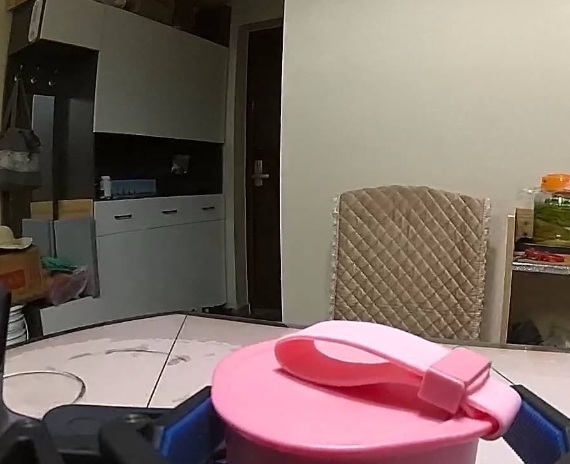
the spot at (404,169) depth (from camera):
134.2 centimetres.
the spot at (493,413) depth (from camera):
10.3 centimetres.
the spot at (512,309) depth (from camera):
115.1 centimetres.
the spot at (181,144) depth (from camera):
309.1 centimetres.
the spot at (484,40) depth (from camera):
120.2 centimetres.
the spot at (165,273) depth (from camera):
274.5 centimetres.
